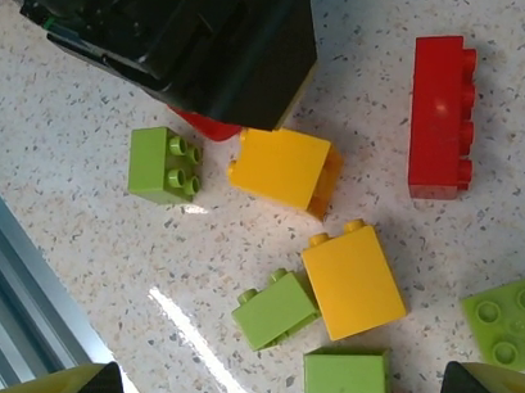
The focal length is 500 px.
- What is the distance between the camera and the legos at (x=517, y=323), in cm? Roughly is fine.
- approximately 19 cm
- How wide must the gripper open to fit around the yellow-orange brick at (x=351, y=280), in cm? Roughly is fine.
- approximately 3 cm
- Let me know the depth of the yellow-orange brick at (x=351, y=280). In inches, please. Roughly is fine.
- approximately 8 in
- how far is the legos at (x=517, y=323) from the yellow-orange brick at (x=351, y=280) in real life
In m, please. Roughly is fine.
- approximately 0.06 m
